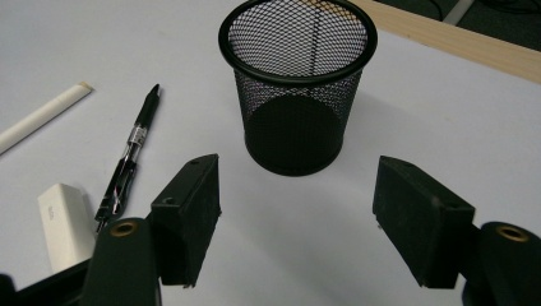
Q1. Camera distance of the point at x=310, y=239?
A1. 189 mm

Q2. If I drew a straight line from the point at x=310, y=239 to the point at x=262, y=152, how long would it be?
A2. 71 mm

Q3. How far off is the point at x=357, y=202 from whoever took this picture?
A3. 203 mm

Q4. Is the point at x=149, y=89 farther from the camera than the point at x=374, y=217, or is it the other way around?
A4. the point at x=149, y=89

